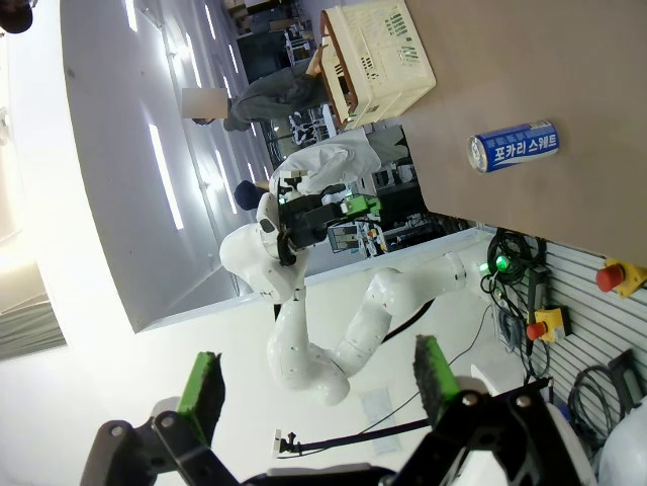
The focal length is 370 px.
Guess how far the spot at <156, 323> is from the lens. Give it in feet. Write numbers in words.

seven feet

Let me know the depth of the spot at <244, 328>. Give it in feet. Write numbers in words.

seven feet

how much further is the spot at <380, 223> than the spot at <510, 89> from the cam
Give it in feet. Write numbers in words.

nine feet

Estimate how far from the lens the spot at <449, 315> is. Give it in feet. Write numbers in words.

six feet

